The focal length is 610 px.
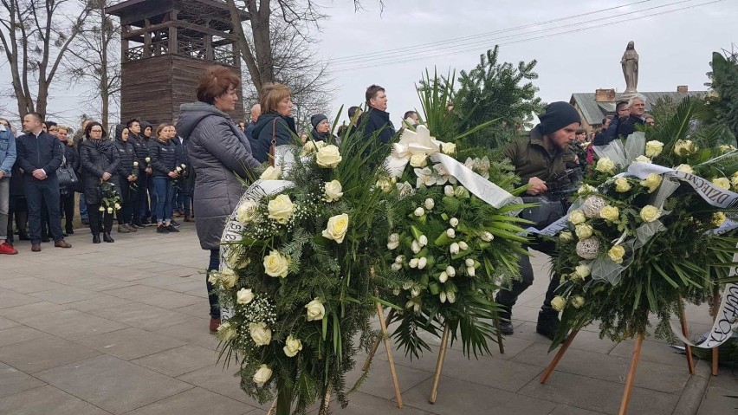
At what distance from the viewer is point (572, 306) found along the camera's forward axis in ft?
11.8

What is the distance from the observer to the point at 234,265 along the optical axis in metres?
2.79

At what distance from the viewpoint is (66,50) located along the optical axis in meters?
30.0

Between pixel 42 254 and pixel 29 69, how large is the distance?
23.7 metres

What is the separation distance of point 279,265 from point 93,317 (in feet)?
12.4

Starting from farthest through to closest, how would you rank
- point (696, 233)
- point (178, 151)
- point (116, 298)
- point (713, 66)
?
point (178, 151), point (116, 298), point (713, 66), point (696, 233)

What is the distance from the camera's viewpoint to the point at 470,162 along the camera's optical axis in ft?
11.7

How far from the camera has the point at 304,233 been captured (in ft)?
8.82

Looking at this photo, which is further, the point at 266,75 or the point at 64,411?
the point at 266,75

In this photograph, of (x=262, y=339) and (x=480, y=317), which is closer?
(x=262, y=339)

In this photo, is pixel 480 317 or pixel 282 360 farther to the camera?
pixel 480 317

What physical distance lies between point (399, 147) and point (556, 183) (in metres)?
1.68

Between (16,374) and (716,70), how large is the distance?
506 cm

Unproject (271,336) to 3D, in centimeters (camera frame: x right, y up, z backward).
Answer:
(-43, -57, -268)

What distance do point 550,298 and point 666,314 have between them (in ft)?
4.87

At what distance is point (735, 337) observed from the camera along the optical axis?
3957 millimetres

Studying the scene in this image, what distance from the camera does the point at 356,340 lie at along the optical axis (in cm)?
419

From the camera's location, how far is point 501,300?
15.6 ft

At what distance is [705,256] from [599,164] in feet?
2.43

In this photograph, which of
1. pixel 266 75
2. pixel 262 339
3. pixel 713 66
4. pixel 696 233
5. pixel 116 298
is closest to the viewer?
pixel 262 339

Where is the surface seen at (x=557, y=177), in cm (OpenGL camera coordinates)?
(144, 23, -466)

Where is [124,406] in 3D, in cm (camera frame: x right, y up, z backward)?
(-142, -115, -352)

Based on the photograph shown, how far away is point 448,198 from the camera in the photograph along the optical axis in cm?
342
